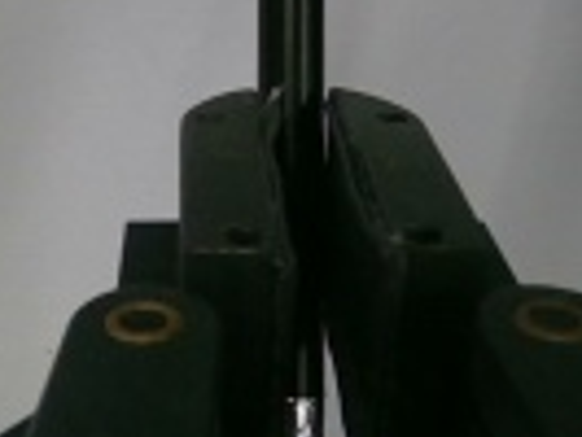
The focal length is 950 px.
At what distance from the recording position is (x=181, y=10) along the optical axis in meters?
0.193

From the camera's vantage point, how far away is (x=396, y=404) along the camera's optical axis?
0.260ft

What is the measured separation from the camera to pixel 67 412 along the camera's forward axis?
0.205 ft

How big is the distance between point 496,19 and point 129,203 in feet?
0.287

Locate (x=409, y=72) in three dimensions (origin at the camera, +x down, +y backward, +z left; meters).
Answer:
(-0.031, -0.199, -0.024)

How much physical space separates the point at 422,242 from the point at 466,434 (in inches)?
0.60

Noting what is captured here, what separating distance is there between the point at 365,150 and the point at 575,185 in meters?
0.125

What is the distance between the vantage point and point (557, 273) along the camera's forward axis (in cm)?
19.8

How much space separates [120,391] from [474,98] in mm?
150

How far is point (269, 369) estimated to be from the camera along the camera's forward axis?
78 millimetres

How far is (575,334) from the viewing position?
72 mm

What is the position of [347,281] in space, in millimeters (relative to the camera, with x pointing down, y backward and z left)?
(5, -86, -5)

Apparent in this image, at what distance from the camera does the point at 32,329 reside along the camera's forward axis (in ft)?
0.586

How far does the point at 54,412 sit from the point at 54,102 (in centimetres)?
13.2

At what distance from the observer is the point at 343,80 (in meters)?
0.196

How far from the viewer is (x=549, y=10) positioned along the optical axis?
0.678ft

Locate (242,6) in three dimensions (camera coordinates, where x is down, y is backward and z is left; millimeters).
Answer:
(-45, -195, 10)
